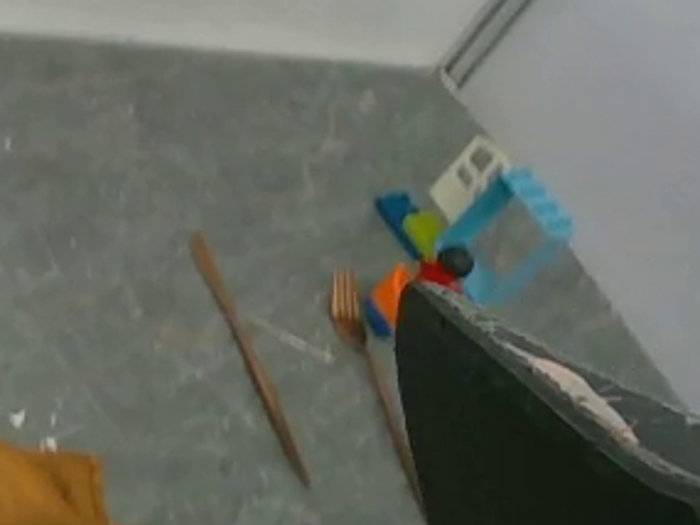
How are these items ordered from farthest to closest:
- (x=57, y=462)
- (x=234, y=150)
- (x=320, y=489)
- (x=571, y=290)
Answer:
1. (x=571, y=290)
2. (x=234, y=150)
3. (x=320, y=489)
4. (x=57, y=462)

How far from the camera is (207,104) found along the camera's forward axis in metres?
0.91

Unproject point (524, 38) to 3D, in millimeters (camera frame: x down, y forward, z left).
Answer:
(-232, 1142, -171)

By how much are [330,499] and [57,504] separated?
193mm

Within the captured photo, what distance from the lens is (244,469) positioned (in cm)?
68.5

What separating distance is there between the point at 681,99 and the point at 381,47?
28.1 centimetres

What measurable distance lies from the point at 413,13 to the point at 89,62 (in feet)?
1.24

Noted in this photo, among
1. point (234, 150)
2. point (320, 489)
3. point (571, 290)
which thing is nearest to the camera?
point (320, 489)

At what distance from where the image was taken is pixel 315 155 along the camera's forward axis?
3.095 ft

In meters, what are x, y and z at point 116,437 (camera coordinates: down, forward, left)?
(0.107, 0.643, 0.143)

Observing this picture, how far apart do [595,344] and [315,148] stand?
296mm

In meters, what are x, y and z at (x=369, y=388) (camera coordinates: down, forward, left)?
(0.090, 0.794, -0.009)

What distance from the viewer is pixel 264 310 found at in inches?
30.92

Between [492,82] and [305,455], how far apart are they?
1.917 ft

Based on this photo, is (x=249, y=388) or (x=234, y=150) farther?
(x=234, y=150)

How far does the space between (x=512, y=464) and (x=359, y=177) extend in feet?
2.77

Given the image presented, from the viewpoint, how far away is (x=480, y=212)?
0.87 m

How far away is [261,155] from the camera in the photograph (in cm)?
90.0

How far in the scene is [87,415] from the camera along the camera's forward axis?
0.64 metres

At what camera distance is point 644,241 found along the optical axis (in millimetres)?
1057

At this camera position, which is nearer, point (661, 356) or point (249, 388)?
point (249, 388)

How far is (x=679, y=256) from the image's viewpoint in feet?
3.40

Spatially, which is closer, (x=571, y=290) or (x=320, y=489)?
(x=320, y=489)
